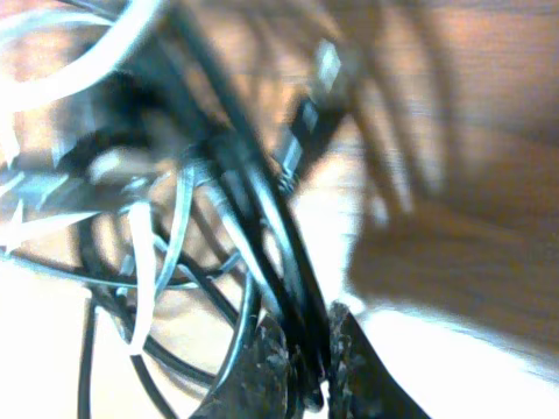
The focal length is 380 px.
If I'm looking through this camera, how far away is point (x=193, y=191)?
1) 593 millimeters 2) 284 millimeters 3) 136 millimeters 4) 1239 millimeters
3
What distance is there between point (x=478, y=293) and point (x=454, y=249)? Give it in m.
0.012 meters.
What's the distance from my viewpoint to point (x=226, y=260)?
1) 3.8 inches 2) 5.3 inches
2
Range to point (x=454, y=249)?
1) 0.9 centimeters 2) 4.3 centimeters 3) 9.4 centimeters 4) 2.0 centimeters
3
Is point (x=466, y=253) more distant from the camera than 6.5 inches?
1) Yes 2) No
2
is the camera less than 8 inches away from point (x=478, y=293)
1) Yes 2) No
1
